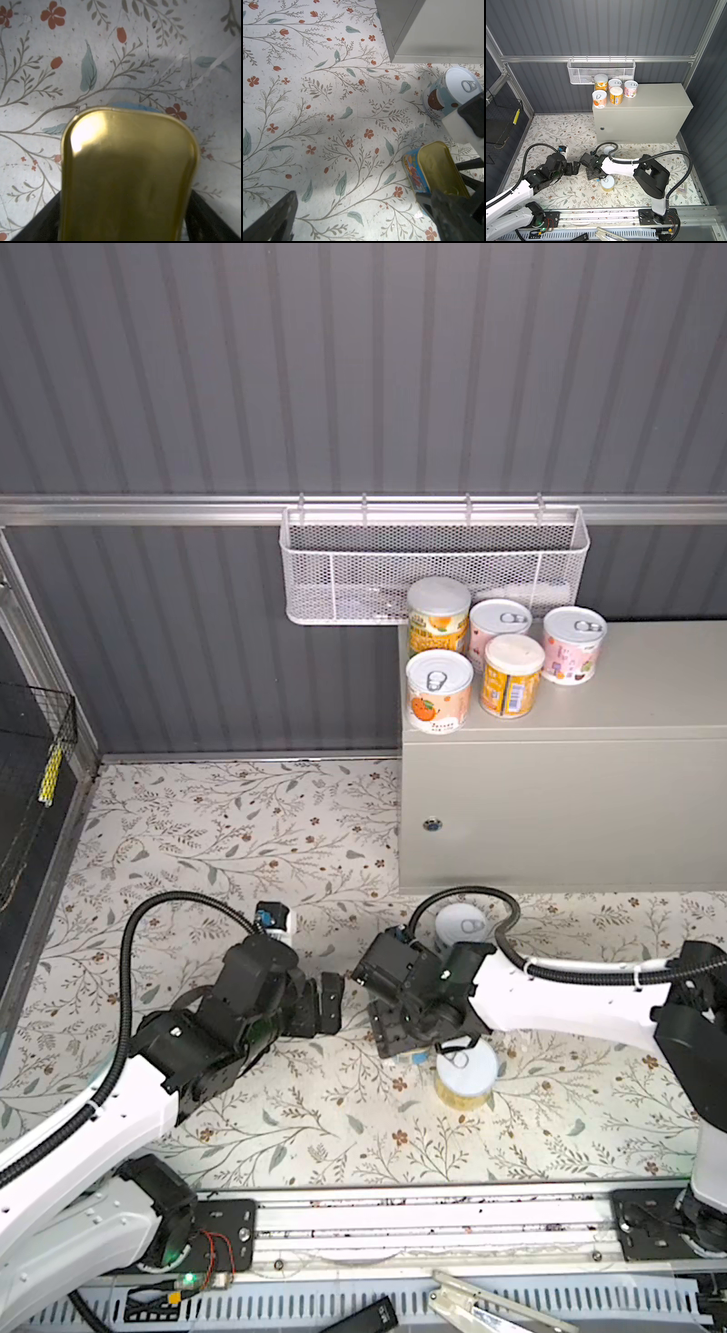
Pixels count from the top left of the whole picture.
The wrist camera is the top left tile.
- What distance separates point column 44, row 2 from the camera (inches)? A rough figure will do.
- 4 in
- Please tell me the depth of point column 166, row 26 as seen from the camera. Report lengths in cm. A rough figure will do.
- 10 cm
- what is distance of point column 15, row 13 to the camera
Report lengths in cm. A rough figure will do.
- 11 cm
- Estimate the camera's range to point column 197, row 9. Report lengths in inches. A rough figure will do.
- 4 in
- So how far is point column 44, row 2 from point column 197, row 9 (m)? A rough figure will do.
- 0.10 m
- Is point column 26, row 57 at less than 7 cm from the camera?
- no
